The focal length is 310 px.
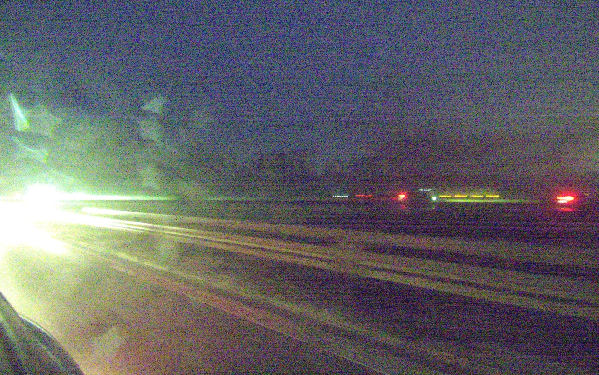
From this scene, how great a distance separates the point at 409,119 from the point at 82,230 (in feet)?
38.3

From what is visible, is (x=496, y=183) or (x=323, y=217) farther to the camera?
(x=323, y=217)

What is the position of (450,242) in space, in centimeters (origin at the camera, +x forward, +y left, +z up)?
(803, -403, -141)

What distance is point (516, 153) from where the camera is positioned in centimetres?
721

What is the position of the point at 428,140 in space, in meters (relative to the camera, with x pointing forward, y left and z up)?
(8.07, -3.46, 1.15)

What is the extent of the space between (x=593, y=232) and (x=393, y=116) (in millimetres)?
5561

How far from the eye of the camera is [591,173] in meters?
6.95

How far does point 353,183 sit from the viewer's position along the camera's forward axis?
9.21m

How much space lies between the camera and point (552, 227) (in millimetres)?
7547

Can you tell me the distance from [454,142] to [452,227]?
239cm

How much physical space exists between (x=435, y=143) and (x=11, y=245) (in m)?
11.7

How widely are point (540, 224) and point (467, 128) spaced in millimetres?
2854

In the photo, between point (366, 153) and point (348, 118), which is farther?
point (366, 153)

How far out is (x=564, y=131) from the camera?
24.6ft

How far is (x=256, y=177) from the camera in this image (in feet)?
253

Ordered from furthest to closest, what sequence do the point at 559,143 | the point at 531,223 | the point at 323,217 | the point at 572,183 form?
the point at 323,217, the point at 531,223, the point at 559,143, the point at 572,183

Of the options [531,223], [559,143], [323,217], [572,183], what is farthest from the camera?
[323,217]

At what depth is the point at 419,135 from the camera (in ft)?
25.7

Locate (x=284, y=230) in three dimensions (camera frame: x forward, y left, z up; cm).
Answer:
(1249, 41, -171)

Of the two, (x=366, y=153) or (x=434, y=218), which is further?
(x=366, y=153)

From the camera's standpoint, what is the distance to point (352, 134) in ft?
27.3

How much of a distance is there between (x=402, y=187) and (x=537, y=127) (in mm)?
3366

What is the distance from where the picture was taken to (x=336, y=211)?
25254 mm
